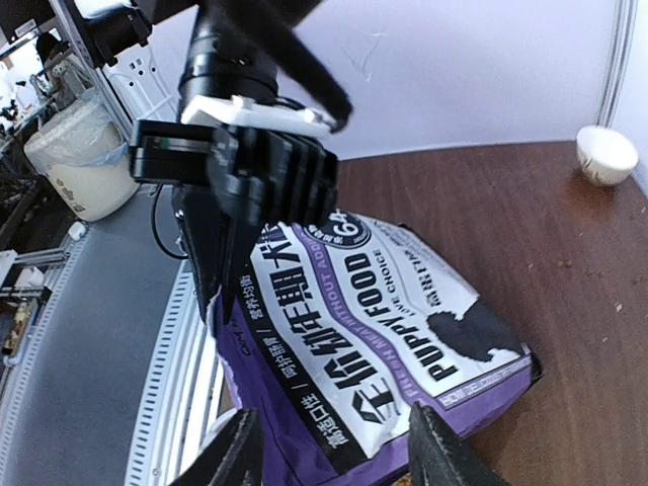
distance between the surface at (236, 135) and the surface at (499, 96): 0.615 metres
depth reading for the surface at (527, 452): 0.271 metres
nearer of the surface at (236, 135) and the surface at (436, 107): the surface at (236, 135)
depth of the surface at (499, 96): 0.567 metres
the surface at (356, 243) vs the surface at (99, 407) closest: the surface at (356, 243)
the surface at (597, 152) depth value: 0.467 metres
